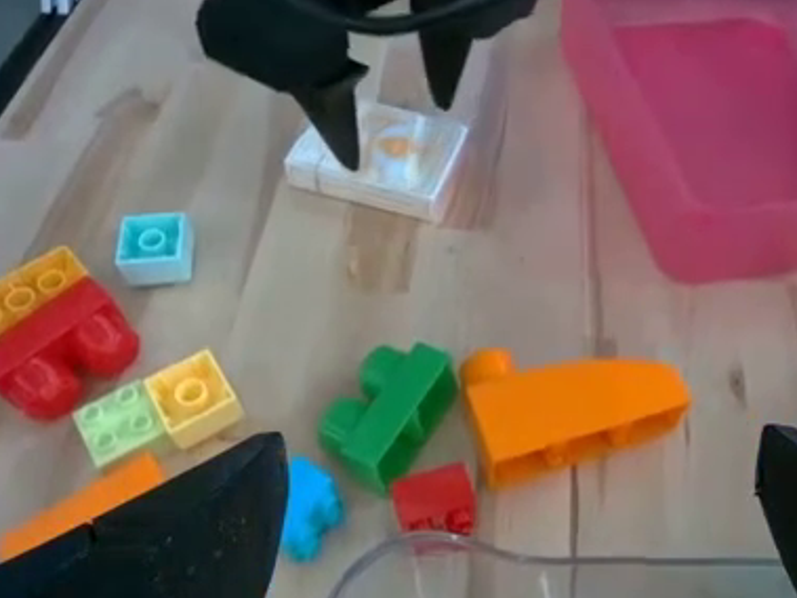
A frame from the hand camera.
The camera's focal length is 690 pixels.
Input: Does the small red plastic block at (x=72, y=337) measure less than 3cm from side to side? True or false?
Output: False.
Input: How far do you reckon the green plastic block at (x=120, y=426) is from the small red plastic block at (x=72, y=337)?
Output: 5.3cm.
